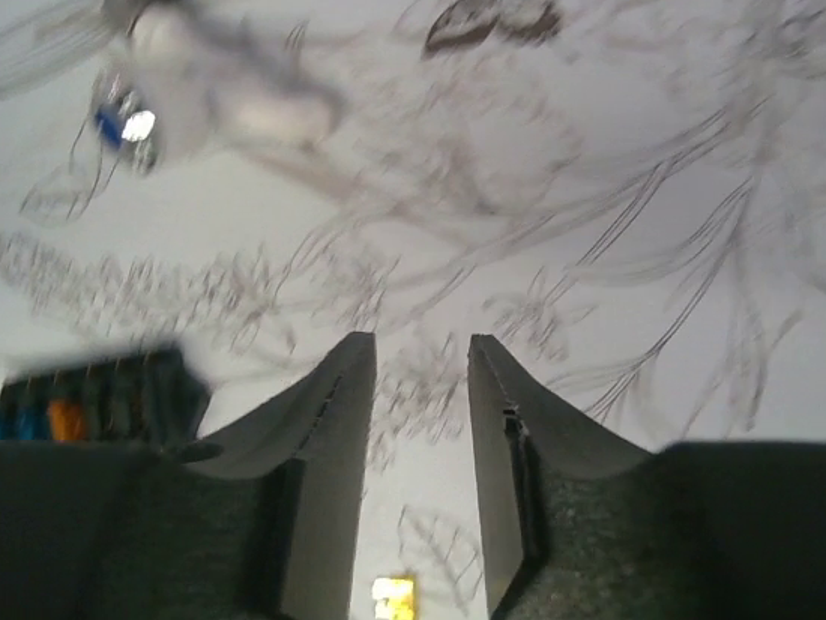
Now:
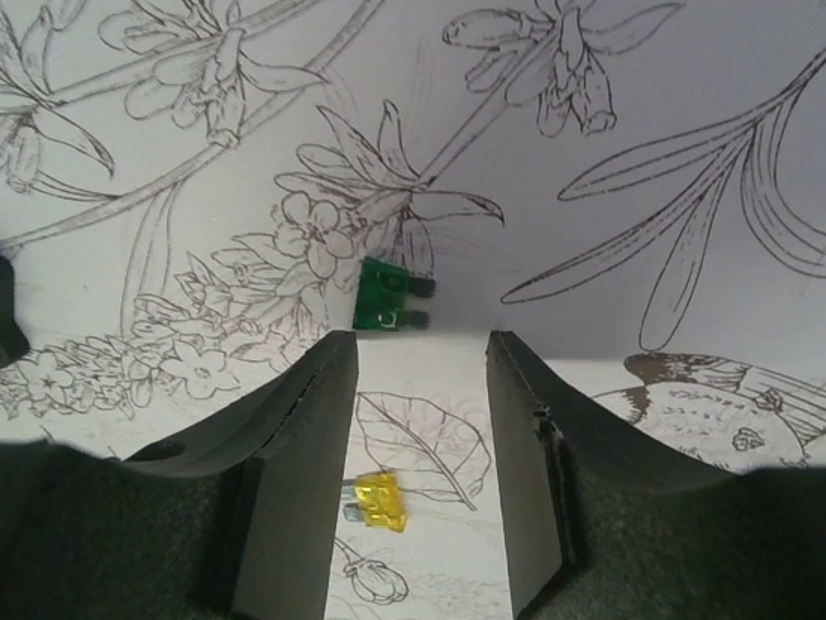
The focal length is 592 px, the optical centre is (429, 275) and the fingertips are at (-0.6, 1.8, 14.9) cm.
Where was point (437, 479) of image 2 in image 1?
[445, 585]
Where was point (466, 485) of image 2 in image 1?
[464, 592]
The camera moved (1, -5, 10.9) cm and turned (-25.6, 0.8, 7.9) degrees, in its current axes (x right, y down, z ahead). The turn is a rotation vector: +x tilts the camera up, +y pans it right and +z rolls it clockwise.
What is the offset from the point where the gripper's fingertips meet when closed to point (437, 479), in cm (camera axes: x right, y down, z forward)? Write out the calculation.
Match in image 1: (445, 585)
Lens distortion: small
Corrected for the turn = (445, 585) rotated by (25.6, -0.8, -7.9) degrees = (456, 293)
Shift in y = 293 - 479 = -186 px
Pixels from centre = 293 - 275 = 18 px
Depth = (focal length * move down - pixels from centre * move ahead) / shift = (592 * (-5) - 18 * 10.9) / (-186) = (-2960 - 196.2) / (-186) = -3156.2 / (-186) = 17.0 cm
Right of the camera = (x - centre x) * depth / focal length = (437 - 429) * 17.0 / 592 = 0.2 cm
Down from the camera = (y - centre y) * depth / focal length = (479 - 275) * 17.0 / 592 = 5.9 cm
Offset = (right, down, depth) - fingertips = (0.2, 5.9, 17.0) - (-0.6, 1.8, 14.9) = (0.8, 4.1, 2.1) cm
Between the fingers? no
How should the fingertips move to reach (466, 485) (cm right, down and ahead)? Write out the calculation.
Match in image 1: (464, 592)
Lens distortion: small
Corrected for the turn = (464, 592) rotated by (25.6, -0.8, -7.9) degrees = (473, 296)
Shift in y = 296 - 485 = -189 px
Pixels from centre = 296 - 275 = 21 px
Depth = (focal length * move down - pixels from centre * move ahead) / shift = (592 * (-5) - 21 * 10.9) / (-189) = (-2960 - 228.9) / (-189) = -3188.9 / (-189) = 16.9 cm
Right of the camera = (x - centre x) * depth / focal length = (466 - 429) * 16.9 / 592 = 1.1 cm
Down from the camera = (y - centre y) * depth / focal length = (485 - 275) * 16.9 / 592 = 6.0 cm
Offset = (right, down, depth) - fingertips = (1.1, 6.0, 16.9) - (-0.6, 1.8, 14.9) = (1.7, 4.2, 2.0) cm
Between the fingers? no
